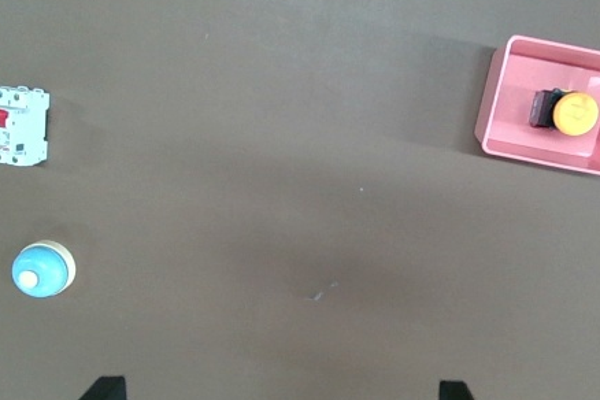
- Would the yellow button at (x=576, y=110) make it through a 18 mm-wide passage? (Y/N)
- N
